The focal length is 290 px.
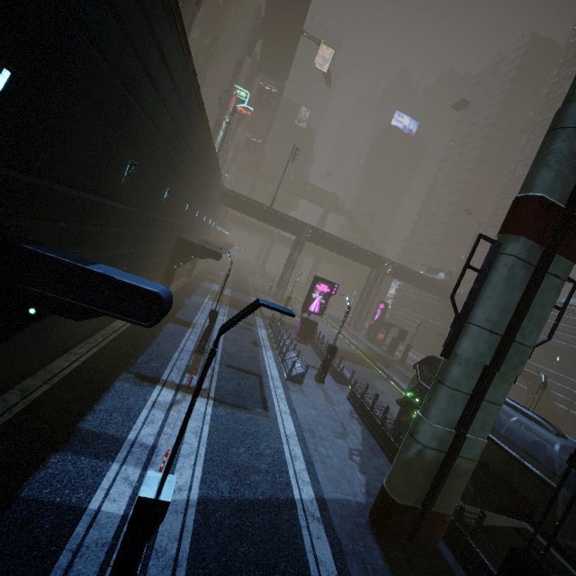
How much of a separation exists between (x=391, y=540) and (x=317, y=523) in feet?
7.82

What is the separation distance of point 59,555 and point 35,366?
20.9 ft

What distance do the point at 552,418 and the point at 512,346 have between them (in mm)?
31584

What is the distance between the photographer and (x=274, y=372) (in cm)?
1683

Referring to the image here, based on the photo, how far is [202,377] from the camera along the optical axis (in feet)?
13.1

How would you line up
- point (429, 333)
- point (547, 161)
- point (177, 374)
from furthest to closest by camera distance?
point (429, 333) → point (177, 374) → point (547, 161)

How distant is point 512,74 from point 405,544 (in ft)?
343

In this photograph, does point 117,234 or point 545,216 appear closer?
point 545,216

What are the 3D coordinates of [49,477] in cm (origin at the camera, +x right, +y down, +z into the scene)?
(-522, 415, 631)

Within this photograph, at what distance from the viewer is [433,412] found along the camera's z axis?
7.98m

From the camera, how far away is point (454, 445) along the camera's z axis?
802 centimetres

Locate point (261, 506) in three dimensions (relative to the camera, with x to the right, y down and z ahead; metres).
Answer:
(-0.71, 5.83, 7.70)

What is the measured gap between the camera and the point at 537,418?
10.1 meters

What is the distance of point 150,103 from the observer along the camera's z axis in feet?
32.6

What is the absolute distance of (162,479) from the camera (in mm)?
4133

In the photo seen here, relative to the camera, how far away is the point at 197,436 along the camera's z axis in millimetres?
9273

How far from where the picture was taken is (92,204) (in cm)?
868

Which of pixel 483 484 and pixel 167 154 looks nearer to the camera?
pixel 483 484

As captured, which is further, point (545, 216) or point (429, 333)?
point (429, 333)

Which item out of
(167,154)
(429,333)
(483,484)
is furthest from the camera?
(429,333)

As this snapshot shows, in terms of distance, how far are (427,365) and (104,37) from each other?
1714 cm

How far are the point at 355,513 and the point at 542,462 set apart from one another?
7288mm

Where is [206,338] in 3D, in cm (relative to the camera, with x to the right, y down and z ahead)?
(-428, 267, 1515)
